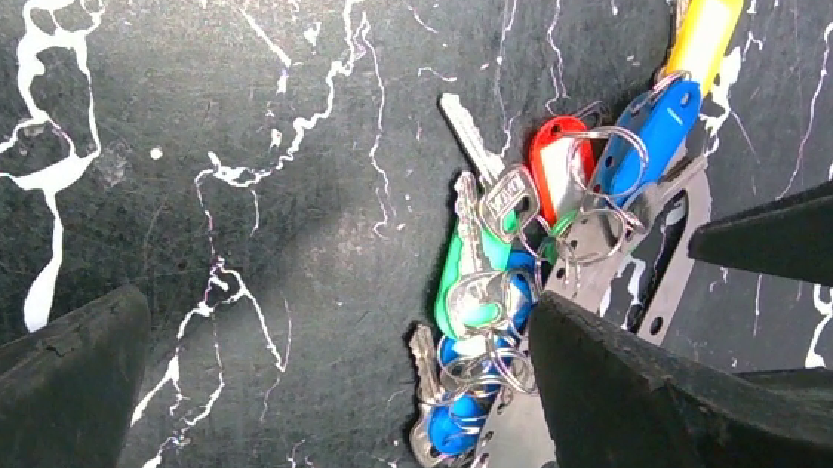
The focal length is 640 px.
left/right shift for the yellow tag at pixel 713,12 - right 13.0 centimeters
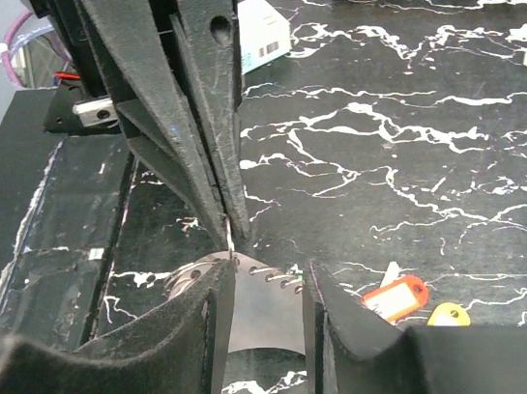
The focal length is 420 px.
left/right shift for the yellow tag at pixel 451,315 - right 11.2 centimeters
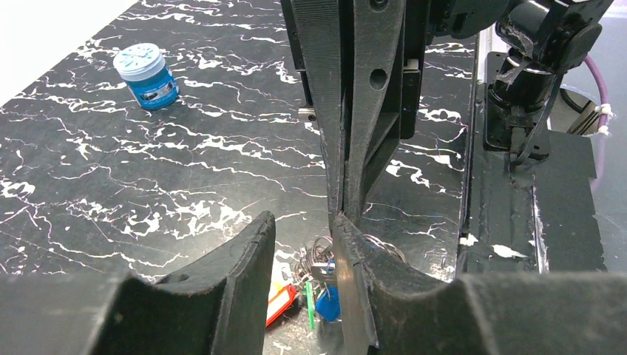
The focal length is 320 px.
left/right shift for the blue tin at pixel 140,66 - left 22.3 centimeters
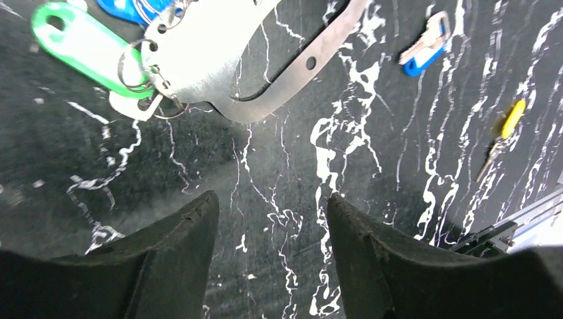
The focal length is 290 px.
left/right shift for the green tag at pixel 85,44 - left 7.8 centimeters
